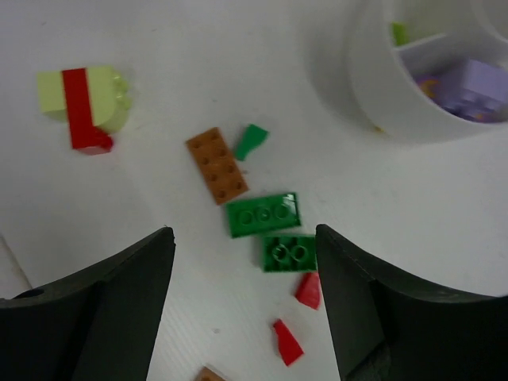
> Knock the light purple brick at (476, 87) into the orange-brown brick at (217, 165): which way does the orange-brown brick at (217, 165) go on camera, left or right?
Left
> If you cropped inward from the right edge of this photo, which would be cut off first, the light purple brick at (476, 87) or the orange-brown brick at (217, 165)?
The light purple brick
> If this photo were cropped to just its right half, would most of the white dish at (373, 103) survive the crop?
Yes
